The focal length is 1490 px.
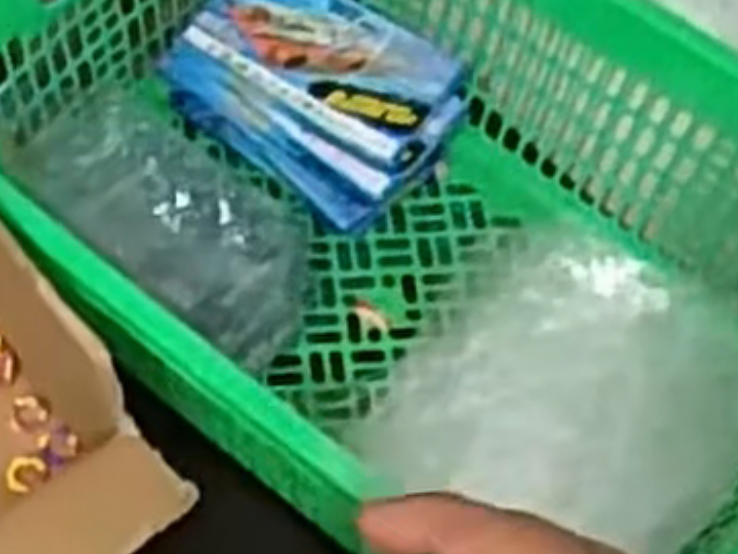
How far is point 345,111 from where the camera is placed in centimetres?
96.6

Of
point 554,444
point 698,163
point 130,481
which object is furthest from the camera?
point 698,163

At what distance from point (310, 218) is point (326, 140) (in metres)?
0.067

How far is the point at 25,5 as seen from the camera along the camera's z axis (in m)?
0.888

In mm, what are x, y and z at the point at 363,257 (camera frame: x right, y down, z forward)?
(-4, -13, 1001)

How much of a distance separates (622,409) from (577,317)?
0.217 feet

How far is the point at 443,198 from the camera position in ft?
3.368

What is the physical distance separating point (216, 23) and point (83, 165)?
151 millimetres

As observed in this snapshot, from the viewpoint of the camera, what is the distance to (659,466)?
89.7cm

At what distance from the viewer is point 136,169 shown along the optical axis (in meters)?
0.934

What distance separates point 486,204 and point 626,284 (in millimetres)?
138

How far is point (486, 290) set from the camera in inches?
38.30

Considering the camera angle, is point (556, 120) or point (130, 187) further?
point (556, 120)

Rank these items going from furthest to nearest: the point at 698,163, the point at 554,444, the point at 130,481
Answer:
1. the point at 698,163
2. the point at 554,444
3. the point at 130,481

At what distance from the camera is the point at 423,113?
96.7cm

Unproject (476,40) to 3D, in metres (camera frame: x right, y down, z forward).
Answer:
(0.075, -0.167, 1.058)

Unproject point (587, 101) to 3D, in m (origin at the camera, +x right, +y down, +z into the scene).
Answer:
(0.146, -0.118, 1.016)

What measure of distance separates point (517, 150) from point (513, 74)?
0.053 m

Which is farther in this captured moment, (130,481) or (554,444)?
(554,444)

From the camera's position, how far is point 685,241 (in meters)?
1.008

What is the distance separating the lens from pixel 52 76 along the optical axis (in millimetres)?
942

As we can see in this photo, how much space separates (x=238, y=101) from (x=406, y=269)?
0.158m

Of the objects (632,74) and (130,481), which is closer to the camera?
(130,481)
